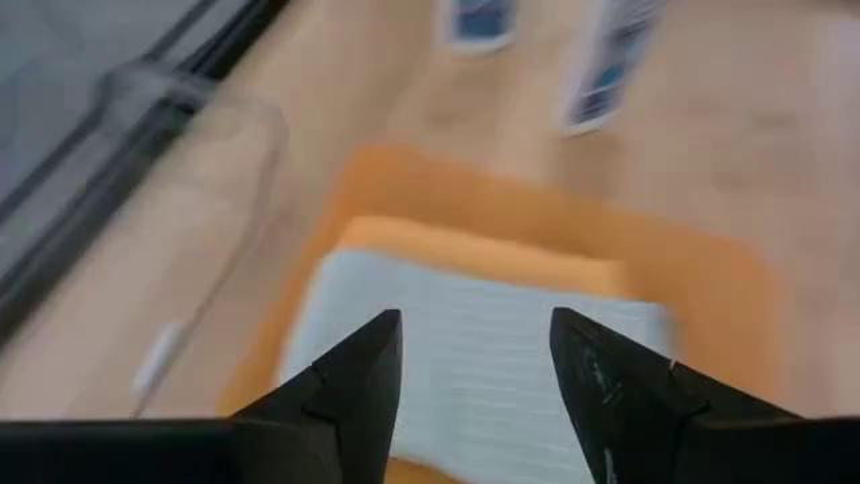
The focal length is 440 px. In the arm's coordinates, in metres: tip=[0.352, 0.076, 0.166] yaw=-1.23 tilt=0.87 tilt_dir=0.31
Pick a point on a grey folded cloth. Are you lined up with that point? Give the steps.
Grey folded cloth: at (469, 351)
Spot straight below the gripper: (450, 401)
Gap right in the image ≈ 0.010 m
Gap up in the image ≈ 0.024 m
Image right, in the arm's axes = (cos(yaw), sin(yaw)) = (cos(-1.23), sin(-1.23)) = (0.334, -0.942)
Image up, in the arm's axes = (-sin(yaw), cos(yaw)) = (0.942, 0.334)
Move = gap right * image right + gap up * image up = 0.010 * (0.334, -0.942) + 0.024 * (0.942, 0.334) = (0.026, -0.001) m
Target = tip + move = (0.352, 0.076) + (0.026, -0.001) = (0.378, 0.075) m
Distance to move = sqrt(0.026^2 + (-0.001)^2) = 0.026 m
Lined up (within 0.02 m)? 0.026 >= 0.02, so no
